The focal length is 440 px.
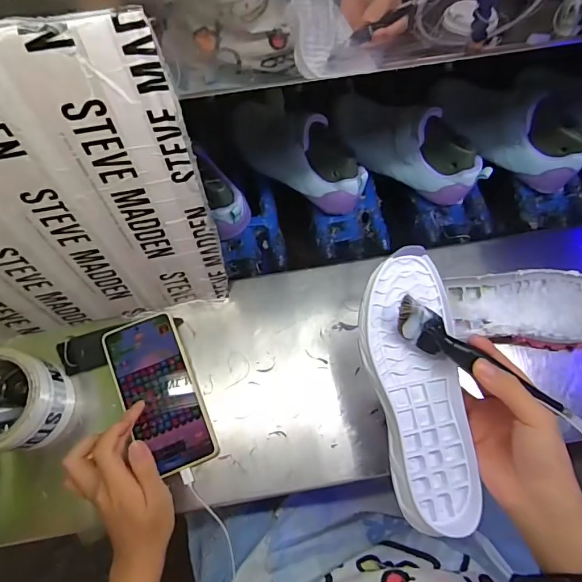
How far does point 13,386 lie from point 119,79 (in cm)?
32.4

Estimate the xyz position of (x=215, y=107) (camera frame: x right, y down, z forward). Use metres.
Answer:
(-0.109, -0.264, 0.634)

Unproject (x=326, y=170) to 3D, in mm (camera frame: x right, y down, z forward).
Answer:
(44, -151, 552)

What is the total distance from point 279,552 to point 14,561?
924 millimetres

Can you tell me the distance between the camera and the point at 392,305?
0.38 meters

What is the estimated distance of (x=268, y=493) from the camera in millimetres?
450

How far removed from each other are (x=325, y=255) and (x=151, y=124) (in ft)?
1.08

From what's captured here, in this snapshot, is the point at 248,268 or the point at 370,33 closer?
the point at 370,33

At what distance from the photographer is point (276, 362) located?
1.630 ft

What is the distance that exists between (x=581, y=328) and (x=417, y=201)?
0.25 meters

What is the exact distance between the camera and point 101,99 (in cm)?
26.5

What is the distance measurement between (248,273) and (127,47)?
347mm

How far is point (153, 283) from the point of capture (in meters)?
0.46

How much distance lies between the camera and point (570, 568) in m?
0.32

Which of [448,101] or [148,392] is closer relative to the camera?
[148,392]

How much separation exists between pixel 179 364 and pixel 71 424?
0.436 feet

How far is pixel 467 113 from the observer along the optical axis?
0.60 meters

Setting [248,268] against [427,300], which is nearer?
[427,300]

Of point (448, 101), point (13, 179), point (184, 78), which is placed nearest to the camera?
point (13, 179)

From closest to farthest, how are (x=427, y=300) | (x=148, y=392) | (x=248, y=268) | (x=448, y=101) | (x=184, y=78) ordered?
(x=427, y=300) → (x=148, y=392) → (x=248, y=268) → (x=448, y=101) → (x=184, y=78)

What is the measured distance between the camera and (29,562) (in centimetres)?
105.7

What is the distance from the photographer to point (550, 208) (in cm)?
59.7

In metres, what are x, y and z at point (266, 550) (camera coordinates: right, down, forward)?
(-0.030, 0.308, 0.518)
